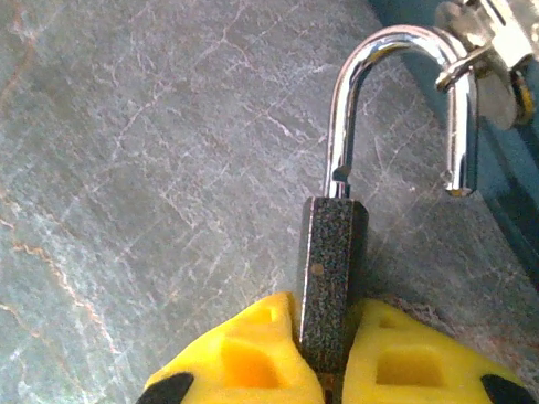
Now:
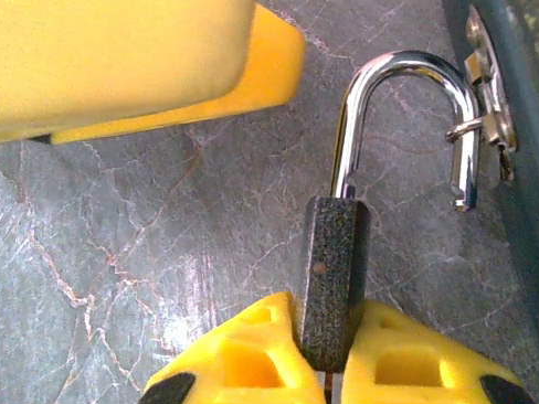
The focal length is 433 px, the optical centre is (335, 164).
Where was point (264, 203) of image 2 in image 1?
[119, 74]
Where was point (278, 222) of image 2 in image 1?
[139, 87]
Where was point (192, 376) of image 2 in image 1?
on the gripper
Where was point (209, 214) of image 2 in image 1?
[56, 103]
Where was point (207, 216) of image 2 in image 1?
[54, 106]
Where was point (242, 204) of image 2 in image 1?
[94, 82]
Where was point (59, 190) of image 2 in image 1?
out of view
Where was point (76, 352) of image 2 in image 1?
out of view
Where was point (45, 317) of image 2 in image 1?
out of view
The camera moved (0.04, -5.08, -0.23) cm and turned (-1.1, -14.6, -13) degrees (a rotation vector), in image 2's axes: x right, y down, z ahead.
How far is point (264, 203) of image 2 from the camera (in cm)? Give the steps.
Same point in image 1: (119, 74)
Lens distortion: small
With the camera's turn undone = (119, 74) rotated by (1.1, 14.6, 13) degrees = (266, 42)
Parallax in y = 42 - 203 = -161 px
Pixels from centre = 42 - 164 = -122 px
Depth = (focal length × move down - pixels from centre × move ahead) / parallax = (433 × (-5.08) - (-122) × (-0.23)) / (-161) = (-2199.64 - 28.06) / (-161) = -2227.7 / (-161) = 13.8 cm
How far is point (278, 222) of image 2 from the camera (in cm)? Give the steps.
Same point in image 1: (139, 87)
Lens distortion: small
With the camera's turn undone = (139, 87) rotated by (1.1, 14.6, 13) degrees = (280, 57)
Parallax in y = 57 - 222 = -165 px
Pixels from centre = 57 - 164 = -107 px
Depth = (focal length × move down - pixels from centre × move ahead) / parallax = (433 × (-5.08) - (-107) × (-0.23)) / (-165) = (-2199.64 - 24.61) / (-165) = -2224.25 / (-165) = 13.5 cm
